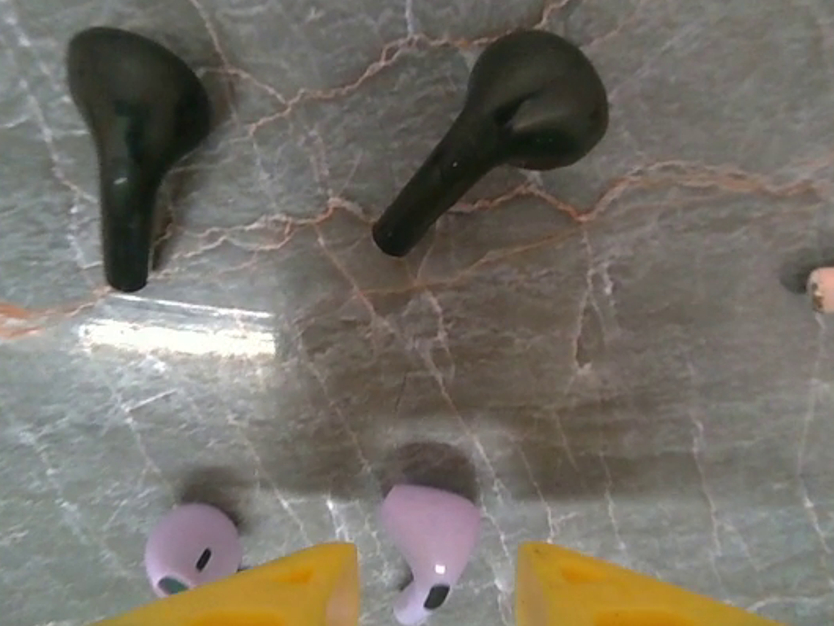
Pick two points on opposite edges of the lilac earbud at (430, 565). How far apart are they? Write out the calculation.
Physical size ≈ 2.1 cm
Edge pixels: (430, 488), (430, 614)
Size in the image = 614 − 488 = 126 px
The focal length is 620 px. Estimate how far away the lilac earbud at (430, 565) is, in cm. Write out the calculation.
Depth = focal length × physical size ÷ size in the image = 620 × 2.1 ÷ 126 = 10.3 cm
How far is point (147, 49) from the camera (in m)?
0.068
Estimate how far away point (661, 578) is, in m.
0.111
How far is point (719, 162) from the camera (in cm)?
7.8
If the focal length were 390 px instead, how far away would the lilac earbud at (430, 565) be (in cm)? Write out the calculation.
Depth = focal length × physical size ÷ size in the image = 390 × 2.1 ÷ 126 = 6.5 cm
